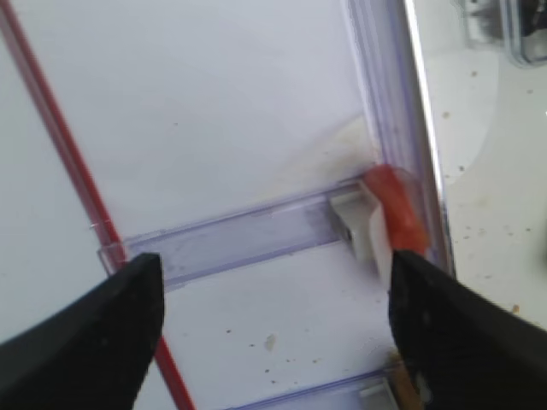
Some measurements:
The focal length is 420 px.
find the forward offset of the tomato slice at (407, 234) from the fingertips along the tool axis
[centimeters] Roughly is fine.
about 7 centimeters
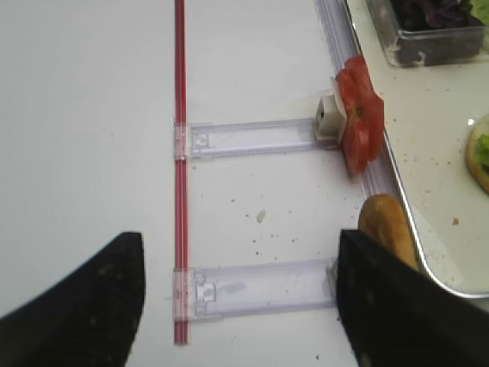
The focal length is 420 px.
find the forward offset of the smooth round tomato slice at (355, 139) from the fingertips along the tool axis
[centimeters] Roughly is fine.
about 22 centimeters
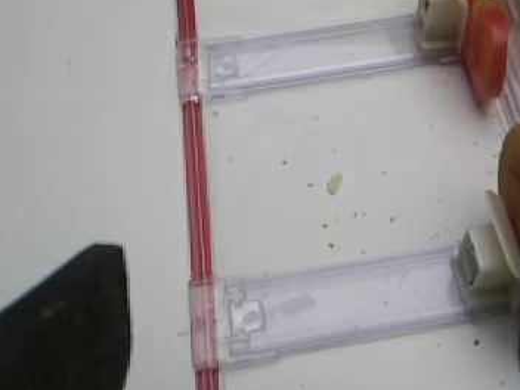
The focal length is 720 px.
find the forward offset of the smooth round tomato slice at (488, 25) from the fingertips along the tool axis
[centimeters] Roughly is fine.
about 23 centimeters
